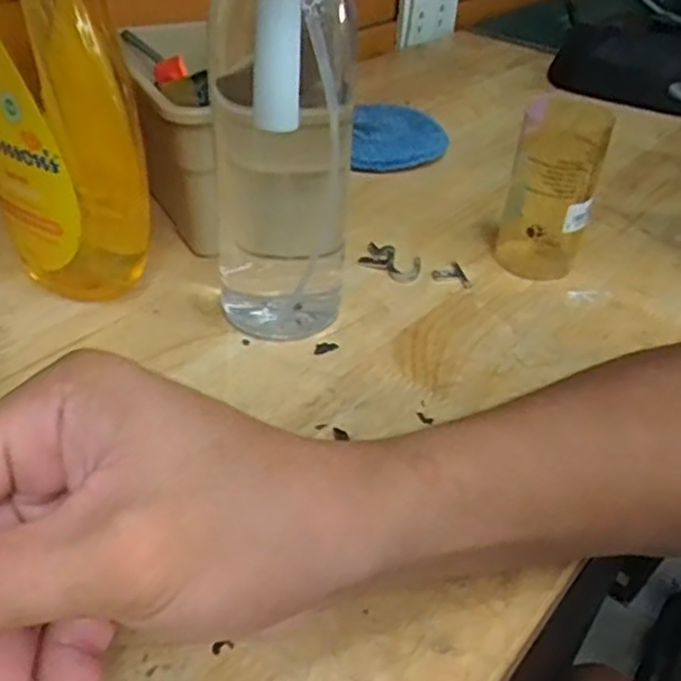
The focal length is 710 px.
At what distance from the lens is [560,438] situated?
242 mm

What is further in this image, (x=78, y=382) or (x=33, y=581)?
(x=78, y=382)

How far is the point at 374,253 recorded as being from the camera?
0.46 m

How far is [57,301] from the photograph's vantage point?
39.4 cm

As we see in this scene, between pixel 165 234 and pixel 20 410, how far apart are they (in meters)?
0.30

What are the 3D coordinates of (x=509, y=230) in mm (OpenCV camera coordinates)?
(111, -72, 470)

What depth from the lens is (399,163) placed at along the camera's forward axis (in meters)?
0.55

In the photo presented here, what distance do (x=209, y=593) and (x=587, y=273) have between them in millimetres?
349

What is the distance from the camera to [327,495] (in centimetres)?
18.7

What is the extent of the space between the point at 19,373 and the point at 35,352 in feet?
0.05

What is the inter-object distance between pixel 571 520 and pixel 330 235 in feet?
0.63

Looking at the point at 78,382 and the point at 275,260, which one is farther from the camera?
the point at 275,260

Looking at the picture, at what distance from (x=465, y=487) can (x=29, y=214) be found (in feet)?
0.89

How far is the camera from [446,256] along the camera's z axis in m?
0.46

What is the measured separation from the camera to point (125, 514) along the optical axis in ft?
0.53

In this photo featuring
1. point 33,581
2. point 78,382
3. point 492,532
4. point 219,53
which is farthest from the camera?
point 219,53

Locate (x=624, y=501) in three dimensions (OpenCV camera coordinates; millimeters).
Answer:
(97, 55, 245)

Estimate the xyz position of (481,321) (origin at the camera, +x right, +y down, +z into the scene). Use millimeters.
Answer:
(80, -11, 405)

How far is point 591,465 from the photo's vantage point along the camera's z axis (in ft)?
0.80

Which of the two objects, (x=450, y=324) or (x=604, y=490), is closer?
(x=604, y=490)

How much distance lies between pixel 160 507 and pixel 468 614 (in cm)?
14.6

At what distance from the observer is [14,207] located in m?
0.38

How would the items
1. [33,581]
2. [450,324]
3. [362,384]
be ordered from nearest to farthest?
[33,581]
[362,384]
[450,324]
